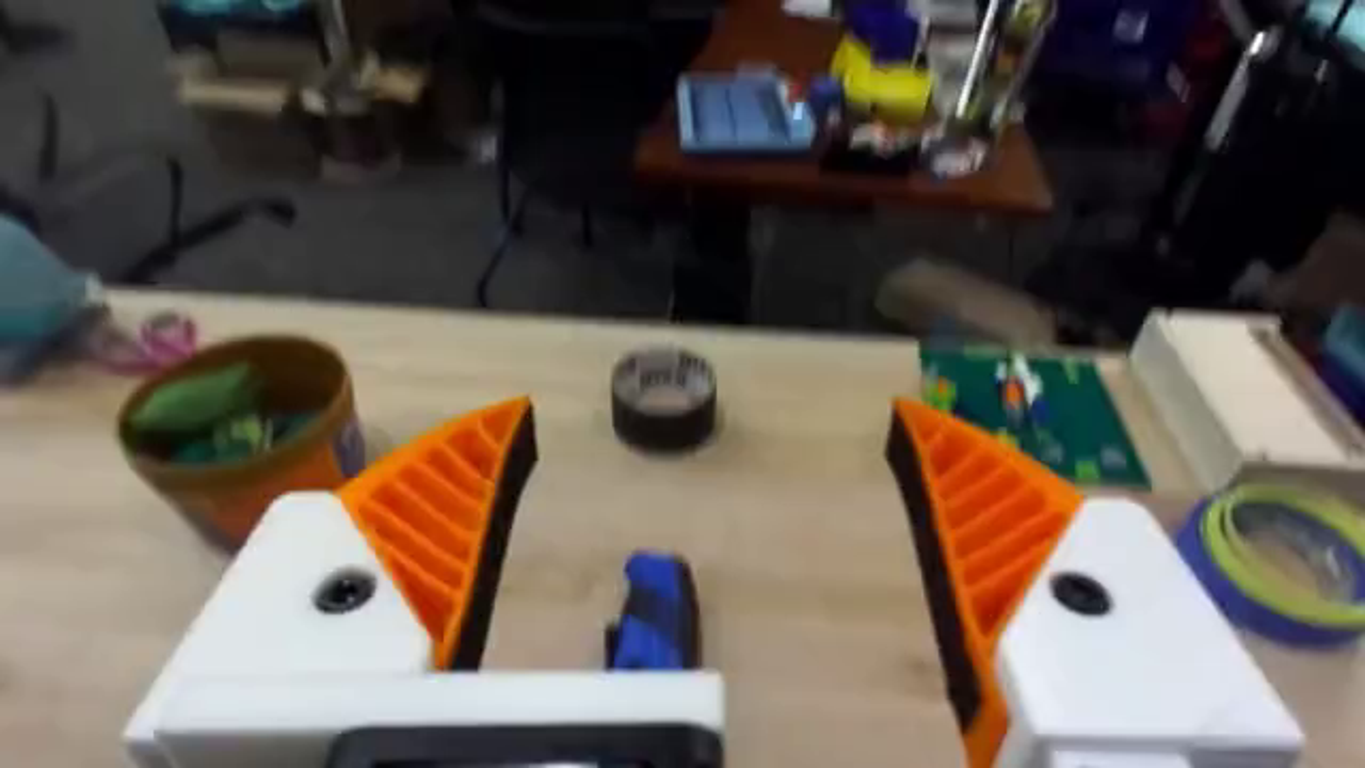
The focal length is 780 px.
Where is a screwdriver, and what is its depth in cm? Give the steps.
Pixel: (649, 609)
Endpoints: (621, 610), (698, 610)
Size in the image = 698 - 621 = 77 px
Actual size: about 4.7 cm
Depth = focal length * actual size / size in the image = 780 * 4.7 / 77 = 47.6 cm
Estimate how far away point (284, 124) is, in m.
3.083
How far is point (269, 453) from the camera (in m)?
0.477
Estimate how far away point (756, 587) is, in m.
0.529
